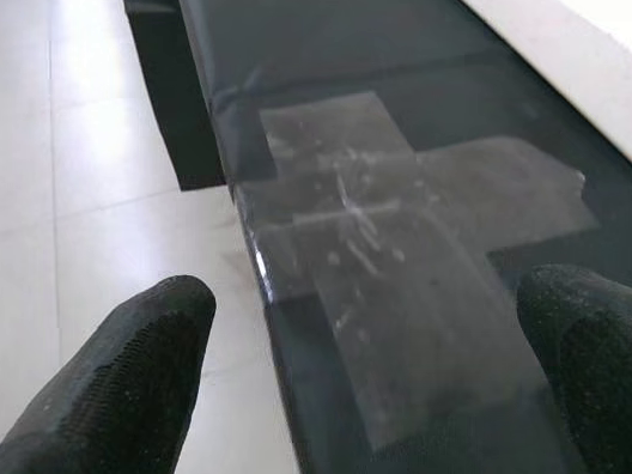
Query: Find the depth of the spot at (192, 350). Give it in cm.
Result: 9 centimeters.
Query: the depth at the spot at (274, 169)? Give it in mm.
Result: 266 millimeters.
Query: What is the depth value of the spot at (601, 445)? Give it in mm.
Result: 73 millimeters.
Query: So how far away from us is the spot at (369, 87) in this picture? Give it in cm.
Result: 30 centimeters.
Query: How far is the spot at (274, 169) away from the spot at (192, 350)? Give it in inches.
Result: 7 inches.
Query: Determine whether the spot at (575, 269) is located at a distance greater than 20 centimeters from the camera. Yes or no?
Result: No.
